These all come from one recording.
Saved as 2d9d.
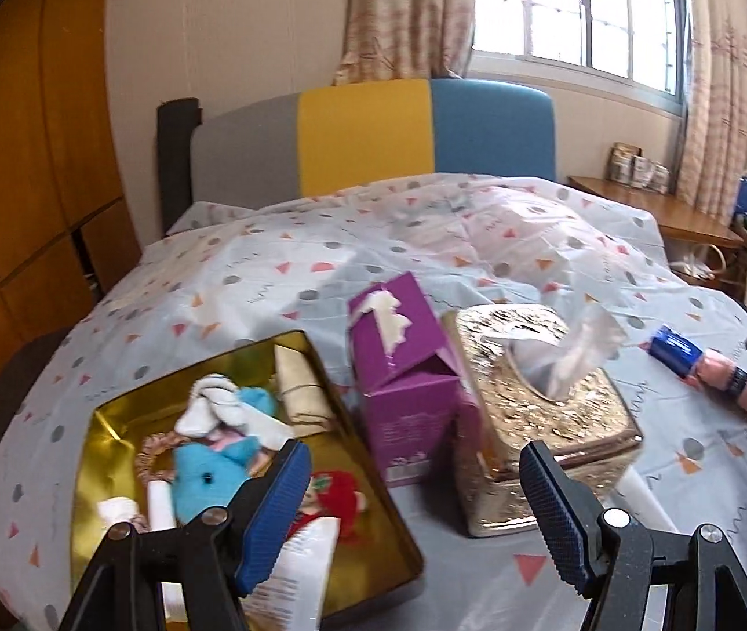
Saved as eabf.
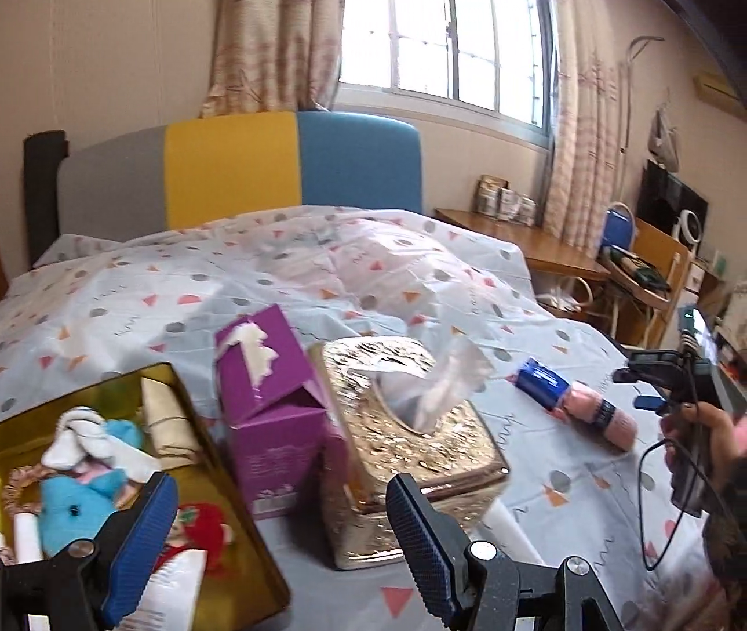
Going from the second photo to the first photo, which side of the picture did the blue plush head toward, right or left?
Right.
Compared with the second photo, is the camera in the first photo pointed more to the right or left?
Left.
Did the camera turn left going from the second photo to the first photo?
Yes.
